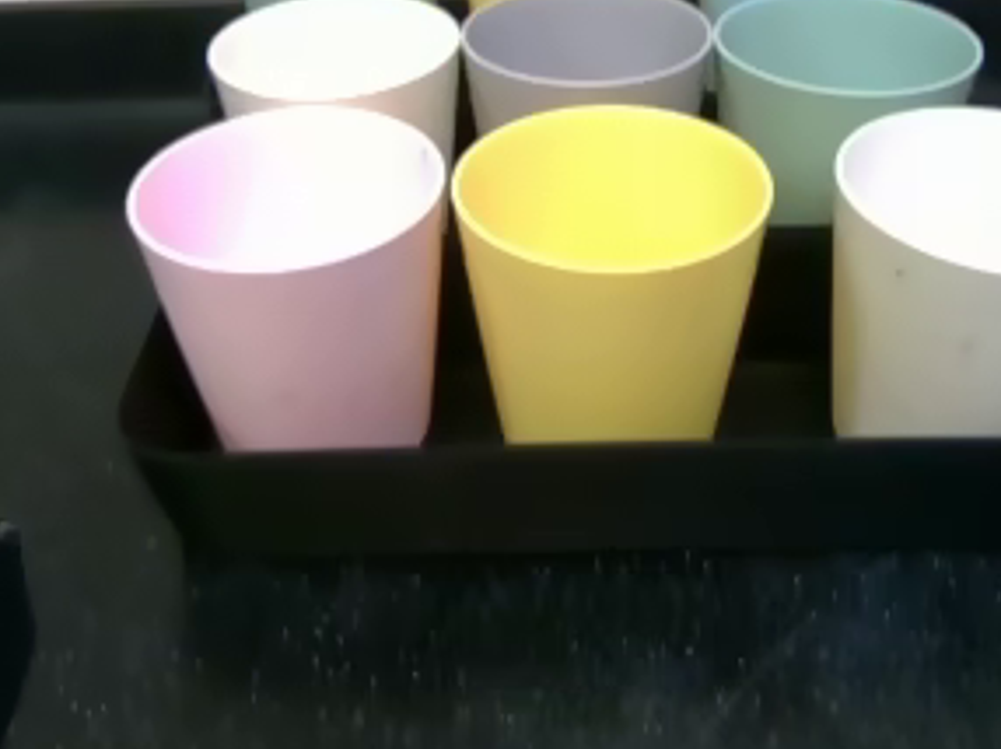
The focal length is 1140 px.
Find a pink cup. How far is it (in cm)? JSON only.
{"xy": [288, 204], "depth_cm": 33.3}
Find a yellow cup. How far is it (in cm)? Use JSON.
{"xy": [614, 197], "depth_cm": 33.8}
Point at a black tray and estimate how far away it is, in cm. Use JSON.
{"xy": [785, 484], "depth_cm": 28.7}
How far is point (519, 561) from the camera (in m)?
0.306
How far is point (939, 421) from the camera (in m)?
0.297
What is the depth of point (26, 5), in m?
0.556
